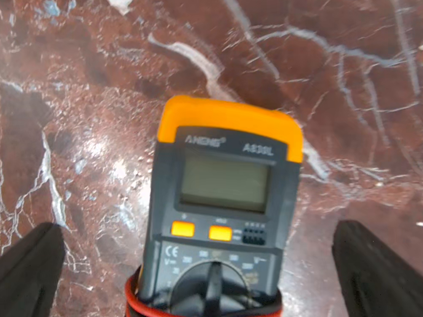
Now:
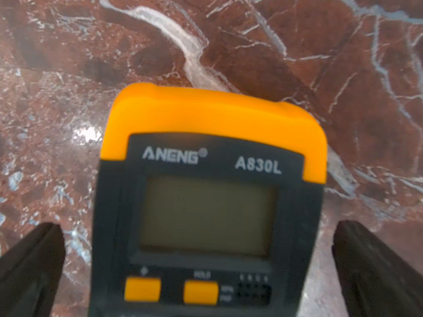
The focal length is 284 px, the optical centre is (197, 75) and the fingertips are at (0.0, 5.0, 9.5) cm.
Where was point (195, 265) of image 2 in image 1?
[216, 214]
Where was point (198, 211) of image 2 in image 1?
[219, 179]
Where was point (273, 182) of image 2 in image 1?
[267, 161]
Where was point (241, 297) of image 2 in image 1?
[246, 238]
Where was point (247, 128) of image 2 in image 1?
[252, 125]
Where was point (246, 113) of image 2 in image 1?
[250, 115]
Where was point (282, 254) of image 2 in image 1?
[273, 210]
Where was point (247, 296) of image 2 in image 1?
[250, 238]
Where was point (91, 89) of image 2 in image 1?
[139, 99]
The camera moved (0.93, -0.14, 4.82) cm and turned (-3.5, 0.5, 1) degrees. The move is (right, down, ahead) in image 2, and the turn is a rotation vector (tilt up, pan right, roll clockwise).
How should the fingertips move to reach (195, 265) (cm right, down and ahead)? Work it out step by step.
In image 1: (216, 214)
Lens distortion: small
Without the rotation = (216, 214) rotated by (3.5, -0.5, -1) degrees = (215, 193)
Disparity in y = 193 - 265 = -72 px
Pixels from centre = 193 - 75 = 118 px
Depth = (focal length × move down - pixels from centre × move ahead) / disparity = (284 × (-0.14) - 118 × 4.82) / (-72) = (-39.76 - 568.76) / (-72) = -608.52 / (-72) = 8.5 cm
Right of the camera ≈ -0.1 cm
Down from the camera ≈ 5.3 cm
From the fingertips = (right, down, depth) - fingertips = (-0.1, 5.3, 8.5) - (0.0, 5.0, 9.5) = (-0.1, 0.3, -1.0) cm
Between the fingers? yes
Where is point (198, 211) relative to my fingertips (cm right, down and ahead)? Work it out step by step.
In image 1: (219, 179)
Lens distortion: small
Without the rotation = (219, 179) rotated by (3.5, -0.5, -1) degrees = (218, 159)
Disparity in y = 159 - 211 = -52 px
Pixels from centre = 159 - 75 = 84 px
Depth = (focal length × move down - pixels from centre × move ahead) / disparity = (284 × (-0.14) - 84 × 4.82) / (-52) = (-39.76 - 404.88) / (-52) = -444.64 / (-52) = 8.6 cm
Right of the camera ≈ 0.0 cm
Down from the camera ≈ 3.8 cm
From the fingertips = (right, down, depth) - fingertips = (0.0, 3.8, 8.6) - (0.0, 5.0, 9.5) = (0.0, -1.2, -0.9) cm
Between the fingers? maybe
